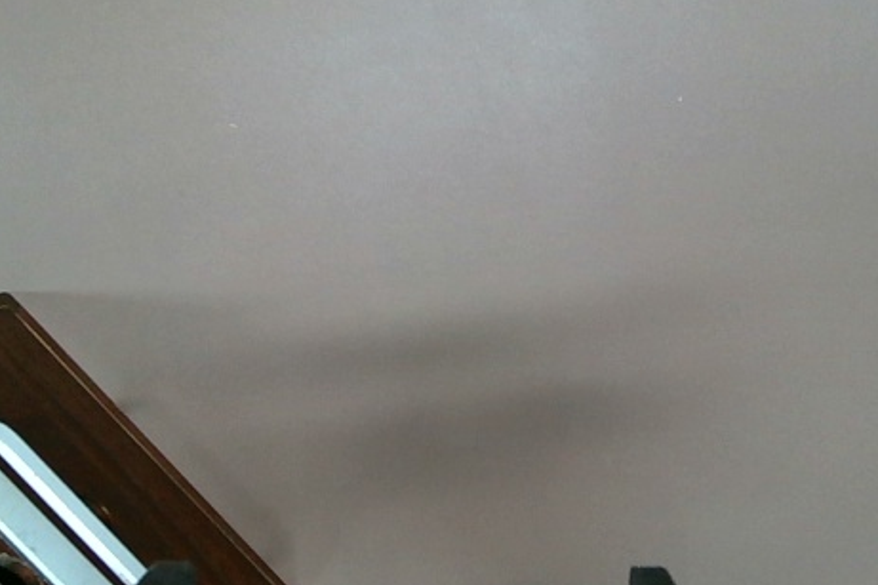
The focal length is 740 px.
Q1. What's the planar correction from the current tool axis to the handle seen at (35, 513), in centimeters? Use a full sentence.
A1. To center the handle seen at (35, 513) on the tool axis, the gripper moves 24.4 cm left and 11.9 cm down.

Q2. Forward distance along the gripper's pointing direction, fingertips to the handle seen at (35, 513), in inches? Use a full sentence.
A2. For the fingertips to be even with the handle seen at (35, 513), the arm must advance 10.5 in.

